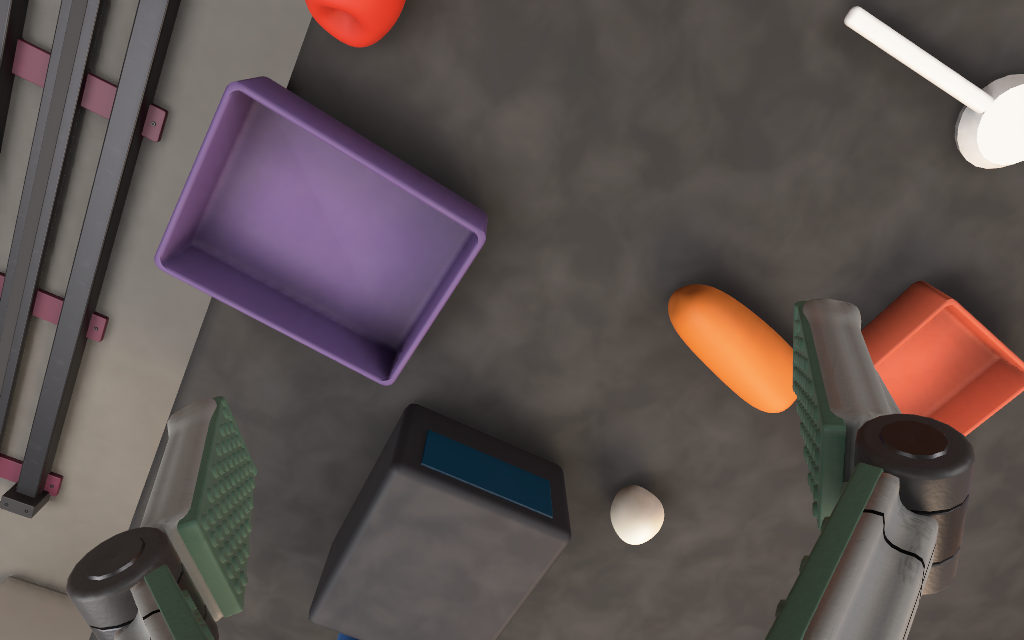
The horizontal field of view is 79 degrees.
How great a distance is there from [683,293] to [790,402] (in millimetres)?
119

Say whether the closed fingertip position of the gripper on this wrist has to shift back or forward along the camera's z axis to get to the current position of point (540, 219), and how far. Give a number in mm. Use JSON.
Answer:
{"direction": "forward", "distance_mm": 299}

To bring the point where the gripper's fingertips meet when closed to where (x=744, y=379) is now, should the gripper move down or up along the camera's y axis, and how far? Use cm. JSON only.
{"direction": "down", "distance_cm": 2.6}

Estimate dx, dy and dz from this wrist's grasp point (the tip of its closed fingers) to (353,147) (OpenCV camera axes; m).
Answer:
(-0.099, -0.126, 0.235)

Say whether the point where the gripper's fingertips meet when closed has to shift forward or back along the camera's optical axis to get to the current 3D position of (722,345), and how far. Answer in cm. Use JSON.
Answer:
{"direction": "forward", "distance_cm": 28.5}

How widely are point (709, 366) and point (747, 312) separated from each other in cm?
4.9

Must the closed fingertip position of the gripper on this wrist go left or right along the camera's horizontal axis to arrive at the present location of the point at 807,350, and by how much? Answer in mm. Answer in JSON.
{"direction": "right", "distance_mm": 61}

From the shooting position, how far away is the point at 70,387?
51.18 inches

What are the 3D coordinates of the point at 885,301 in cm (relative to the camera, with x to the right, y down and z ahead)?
(29.0, -1.4, 48.6)

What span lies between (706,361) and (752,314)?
48 mm

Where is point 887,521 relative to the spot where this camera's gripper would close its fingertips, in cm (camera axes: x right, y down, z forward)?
(5.5, 1.1, -6.8)

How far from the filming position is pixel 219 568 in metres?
0.118

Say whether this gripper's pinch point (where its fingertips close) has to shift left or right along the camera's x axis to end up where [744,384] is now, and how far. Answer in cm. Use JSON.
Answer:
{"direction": "right", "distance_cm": 17.2}

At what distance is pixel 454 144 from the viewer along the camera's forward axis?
43.3 centimetres

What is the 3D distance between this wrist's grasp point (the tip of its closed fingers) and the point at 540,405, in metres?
0.371

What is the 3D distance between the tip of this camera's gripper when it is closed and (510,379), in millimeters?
357

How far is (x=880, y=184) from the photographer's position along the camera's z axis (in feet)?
1.467

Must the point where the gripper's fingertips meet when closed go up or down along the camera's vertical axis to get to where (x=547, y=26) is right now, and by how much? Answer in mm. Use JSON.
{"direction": "up", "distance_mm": 207}

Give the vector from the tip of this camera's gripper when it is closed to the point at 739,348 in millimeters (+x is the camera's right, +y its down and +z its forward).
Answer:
(162, 3, 285)

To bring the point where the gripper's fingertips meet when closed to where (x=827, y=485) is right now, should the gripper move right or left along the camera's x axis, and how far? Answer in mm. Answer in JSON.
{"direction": "right", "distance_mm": 56}
